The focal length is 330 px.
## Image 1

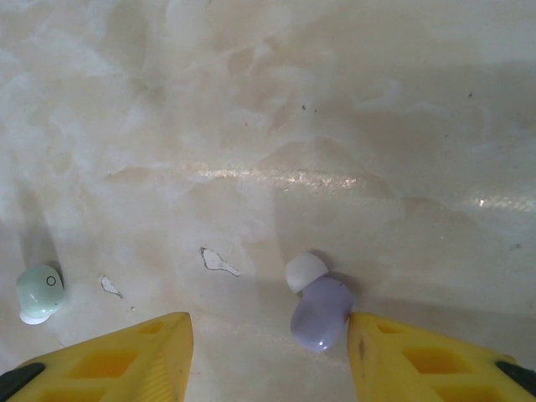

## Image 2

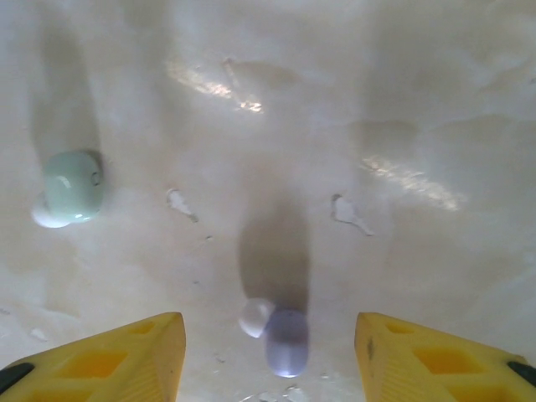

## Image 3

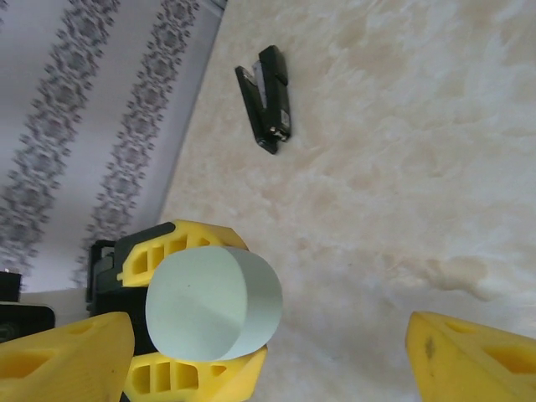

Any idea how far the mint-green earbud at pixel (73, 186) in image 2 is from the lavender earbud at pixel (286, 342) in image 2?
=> 78 millimeters
